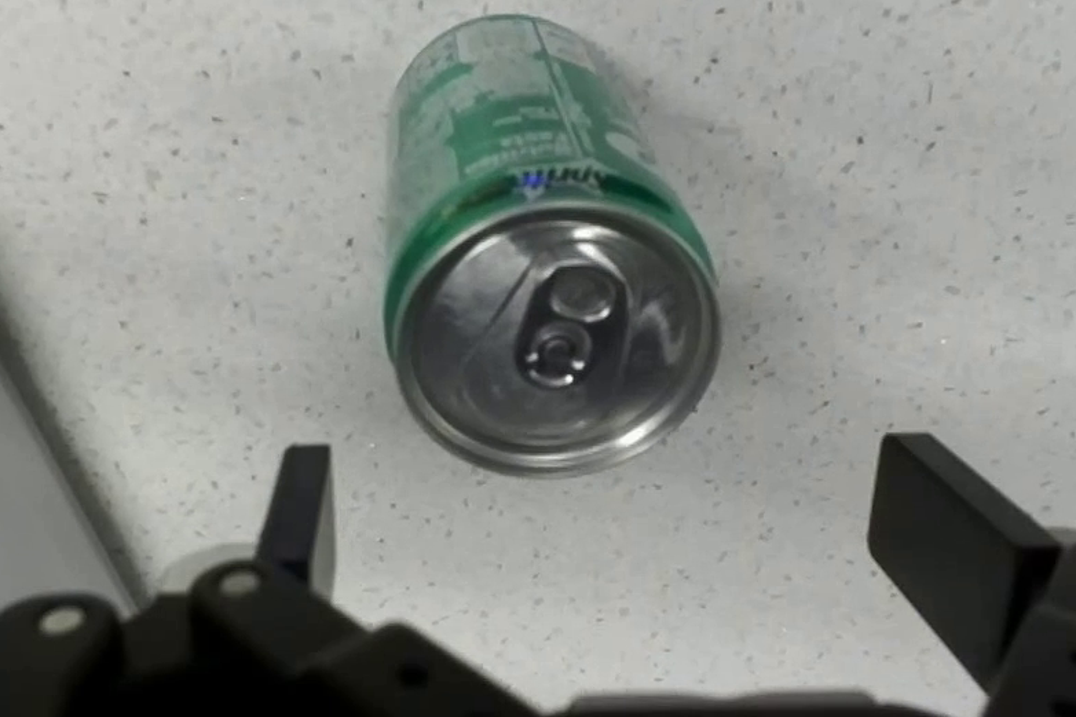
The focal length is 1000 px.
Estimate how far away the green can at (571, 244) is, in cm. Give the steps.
Real size: about 5.0 cm
Endpoints: (390, 244), (705, 244)
Apparent size = 705 - 390 = 315 px
Depth = focal length * real size / apparent size = 1000 * 5.0 / 315 = 15.9 cm
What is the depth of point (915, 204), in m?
0.266
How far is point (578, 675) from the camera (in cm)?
36.5
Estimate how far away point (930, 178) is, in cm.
26.1
